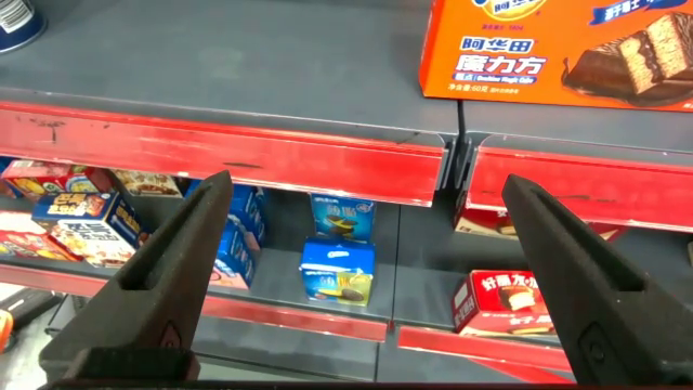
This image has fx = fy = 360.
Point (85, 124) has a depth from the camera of 23.5 centimeters.
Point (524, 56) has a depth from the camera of 20.7 centimeters.
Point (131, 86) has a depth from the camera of 24.7 centimeters.
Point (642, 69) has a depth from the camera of 20.7 centimeters.
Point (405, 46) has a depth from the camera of 27.1 centimeters.
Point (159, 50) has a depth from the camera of 26.9 centimeters.
